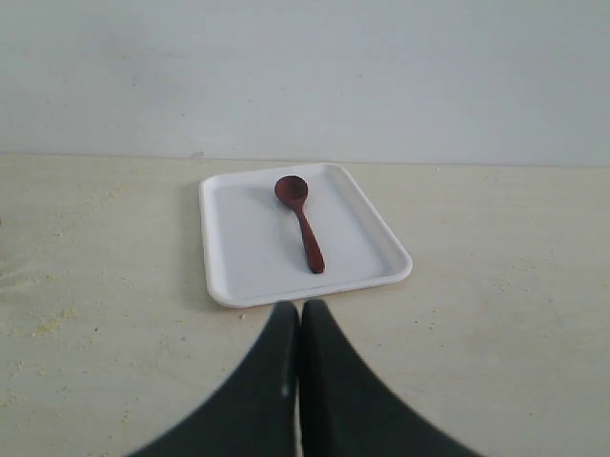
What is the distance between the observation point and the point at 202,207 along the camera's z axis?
0.558 meters

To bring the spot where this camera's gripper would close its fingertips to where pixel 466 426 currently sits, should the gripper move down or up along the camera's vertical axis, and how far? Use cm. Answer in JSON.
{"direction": "down", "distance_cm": 11.4}

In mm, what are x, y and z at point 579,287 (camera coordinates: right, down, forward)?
(254, 73, 437)

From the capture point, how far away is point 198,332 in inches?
15.46

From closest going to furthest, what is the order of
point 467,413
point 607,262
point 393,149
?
1. point 467,413
2. point 607,262
3. point 393,149

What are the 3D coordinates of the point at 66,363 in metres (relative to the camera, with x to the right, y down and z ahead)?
(-0.184, 0.121, 0.367)

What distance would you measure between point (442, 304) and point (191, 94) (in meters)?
0.426

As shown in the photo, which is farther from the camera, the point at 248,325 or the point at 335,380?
the point at 248,325

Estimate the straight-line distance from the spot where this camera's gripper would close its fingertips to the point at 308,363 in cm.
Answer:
2.8

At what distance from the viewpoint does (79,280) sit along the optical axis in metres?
0.455

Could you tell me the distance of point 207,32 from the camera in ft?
1.940

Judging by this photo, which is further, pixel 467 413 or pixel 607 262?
pixel 607 262

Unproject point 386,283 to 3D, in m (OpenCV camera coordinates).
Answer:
(0.077, 0.070, 0.436)

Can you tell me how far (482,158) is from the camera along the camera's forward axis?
662 mm

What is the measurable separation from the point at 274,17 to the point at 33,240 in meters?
0.375

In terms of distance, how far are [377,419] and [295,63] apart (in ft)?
1.895

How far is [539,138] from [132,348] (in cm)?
56.3

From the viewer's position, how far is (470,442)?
0.305 m

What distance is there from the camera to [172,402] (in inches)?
13.21

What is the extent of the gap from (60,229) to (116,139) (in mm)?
198

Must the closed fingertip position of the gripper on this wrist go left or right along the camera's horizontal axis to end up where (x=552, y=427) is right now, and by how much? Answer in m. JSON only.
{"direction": "right", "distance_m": 0.165}

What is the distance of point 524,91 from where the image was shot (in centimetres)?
60.4

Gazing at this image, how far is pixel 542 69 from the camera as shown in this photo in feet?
1.920

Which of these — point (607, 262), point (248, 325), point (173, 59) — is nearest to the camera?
point (248, 325)

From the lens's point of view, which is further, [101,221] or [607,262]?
[101,221]

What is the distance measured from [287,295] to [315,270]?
0.045m

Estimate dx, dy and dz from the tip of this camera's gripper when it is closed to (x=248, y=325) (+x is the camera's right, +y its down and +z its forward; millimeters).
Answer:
(-47, 68, 279)
